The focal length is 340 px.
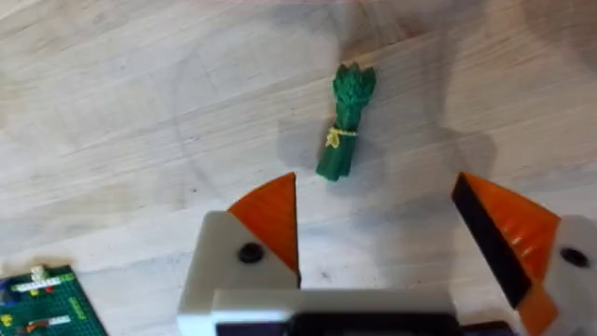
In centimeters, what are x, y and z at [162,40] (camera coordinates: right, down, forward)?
(-12.3, -12.0, 31.2)

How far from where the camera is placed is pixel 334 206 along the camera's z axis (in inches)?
13.11

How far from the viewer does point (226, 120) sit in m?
0.324

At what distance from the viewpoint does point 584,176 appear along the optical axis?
286 mm

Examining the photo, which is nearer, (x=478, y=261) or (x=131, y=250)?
(x=478, y=261)

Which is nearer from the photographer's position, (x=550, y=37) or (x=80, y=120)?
(x=550, y=37)

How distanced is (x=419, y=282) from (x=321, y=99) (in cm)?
20.8

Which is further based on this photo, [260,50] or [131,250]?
[131,250]

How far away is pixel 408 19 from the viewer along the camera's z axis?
27.4 centimetres

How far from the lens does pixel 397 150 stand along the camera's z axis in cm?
30.6

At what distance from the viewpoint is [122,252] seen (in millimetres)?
396

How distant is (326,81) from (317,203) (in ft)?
0.383

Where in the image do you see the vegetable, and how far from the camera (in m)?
(345, 121), 0.283 m

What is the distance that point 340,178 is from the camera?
0.323m

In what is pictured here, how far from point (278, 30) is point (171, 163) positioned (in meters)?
0.170

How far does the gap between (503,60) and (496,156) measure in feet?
0.260

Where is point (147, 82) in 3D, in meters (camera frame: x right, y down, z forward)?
(-0.142, -0.085, 0.327)

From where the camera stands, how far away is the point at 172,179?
1.162 ft
